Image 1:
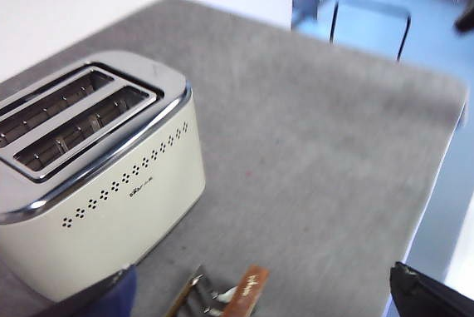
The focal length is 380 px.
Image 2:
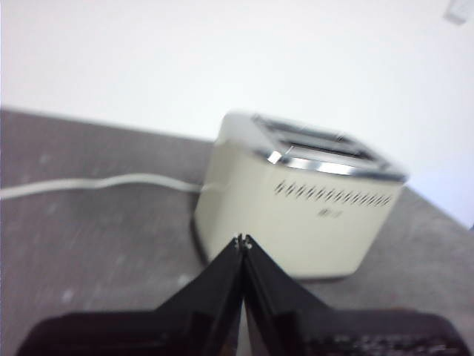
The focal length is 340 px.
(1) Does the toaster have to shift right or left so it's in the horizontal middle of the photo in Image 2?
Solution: Left
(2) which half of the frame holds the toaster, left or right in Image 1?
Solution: Left
